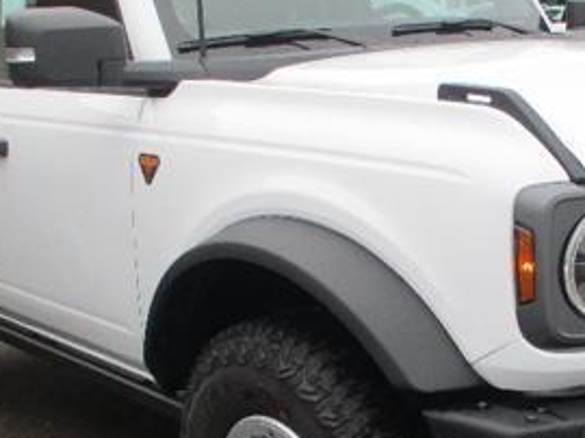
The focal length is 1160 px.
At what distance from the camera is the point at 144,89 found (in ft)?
10.1

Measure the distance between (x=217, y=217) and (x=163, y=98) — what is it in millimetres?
424

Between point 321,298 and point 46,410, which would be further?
point 46,410

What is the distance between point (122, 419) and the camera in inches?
193

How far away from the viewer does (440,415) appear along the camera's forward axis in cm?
223

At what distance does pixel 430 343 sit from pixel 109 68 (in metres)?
1.32

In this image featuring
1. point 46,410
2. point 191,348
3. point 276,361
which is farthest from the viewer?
point 46,410

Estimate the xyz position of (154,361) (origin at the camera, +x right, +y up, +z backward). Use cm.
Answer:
(-36, -38, -310)

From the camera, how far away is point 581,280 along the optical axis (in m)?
2.19

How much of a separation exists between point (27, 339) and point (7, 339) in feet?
0.55

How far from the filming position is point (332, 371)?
251 centimetres

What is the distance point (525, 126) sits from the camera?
2.22 meters

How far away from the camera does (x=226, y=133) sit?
2.84 metres

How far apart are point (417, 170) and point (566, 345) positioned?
1.53ft

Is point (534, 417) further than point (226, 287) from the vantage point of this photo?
No

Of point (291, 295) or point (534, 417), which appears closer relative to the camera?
point (534, 417)

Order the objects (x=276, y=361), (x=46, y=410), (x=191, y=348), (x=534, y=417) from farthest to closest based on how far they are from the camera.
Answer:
1. (x=46, y=410)
2. (x=191, y=348)
3. (x=276, y=361)
4. (x=534, y=417)

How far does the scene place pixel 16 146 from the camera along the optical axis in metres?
3.70

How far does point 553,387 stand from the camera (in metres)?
2.19

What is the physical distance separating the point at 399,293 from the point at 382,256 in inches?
3.9

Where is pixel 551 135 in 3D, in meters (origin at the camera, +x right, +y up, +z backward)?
(0.50, 0.16, -2.19)

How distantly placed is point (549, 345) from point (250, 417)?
2.69 feet

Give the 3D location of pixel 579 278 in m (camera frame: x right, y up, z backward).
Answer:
(0.55, -0.11, -2.18)
